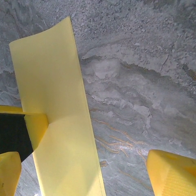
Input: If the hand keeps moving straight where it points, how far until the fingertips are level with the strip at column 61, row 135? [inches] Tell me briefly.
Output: The axial distance from the jaws to the strip at column 61, row 135 is 3.0 in.
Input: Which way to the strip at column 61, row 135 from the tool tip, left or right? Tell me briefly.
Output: Compared with the jaws, the strip at column 61, row 135 is off to the left.
